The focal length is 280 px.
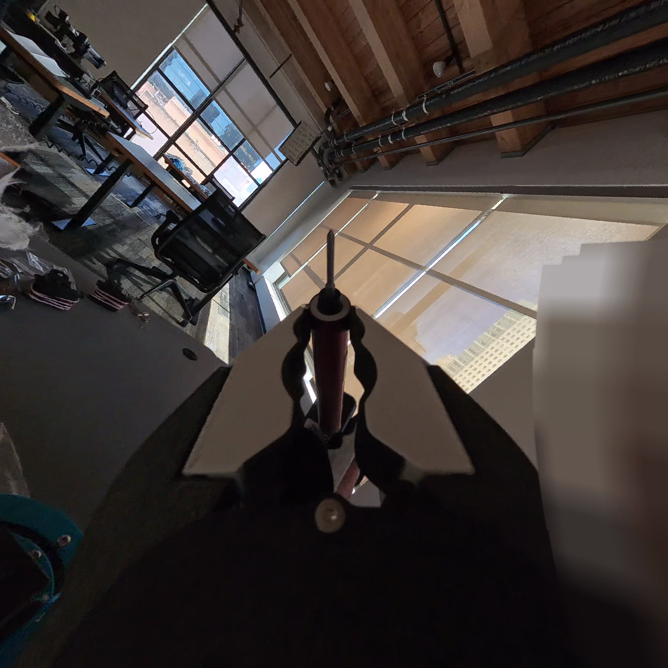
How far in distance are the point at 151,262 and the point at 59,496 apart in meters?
2.97

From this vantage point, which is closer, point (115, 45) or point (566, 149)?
point (566, 149)

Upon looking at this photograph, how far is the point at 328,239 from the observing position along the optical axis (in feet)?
0.46

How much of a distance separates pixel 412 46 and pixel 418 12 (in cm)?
26.9

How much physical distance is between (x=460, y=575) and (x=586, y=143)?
3.09 m

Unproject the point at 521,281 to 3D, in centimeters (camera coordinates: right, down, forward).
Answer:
(121.0, -33.9, 181.3)

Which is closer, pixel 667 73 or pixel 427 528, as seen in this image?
pixel 427 528

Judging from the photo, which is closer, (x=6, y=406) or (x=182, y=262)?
(x=6, y=406)

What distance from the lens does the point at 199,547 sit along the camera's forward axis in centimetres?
4.7

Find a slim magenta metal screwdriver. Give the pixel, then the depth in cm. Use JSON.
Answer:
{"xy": [328, 368], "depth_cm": 15.3}

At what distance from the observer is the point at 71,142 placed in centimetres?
335.0

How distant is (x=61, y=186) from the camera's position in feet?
7.81

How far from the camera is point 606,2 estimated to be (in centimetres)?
168.2

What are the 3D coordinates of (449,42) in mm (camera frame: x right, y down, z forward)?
(1069, -2701, 2598)

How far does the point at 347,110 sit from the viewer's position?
447.5 cm

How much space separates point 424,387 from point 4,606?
20.7 cm

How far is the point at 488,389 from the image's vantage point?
1.42m

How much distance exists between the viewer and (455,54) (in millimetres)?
2562
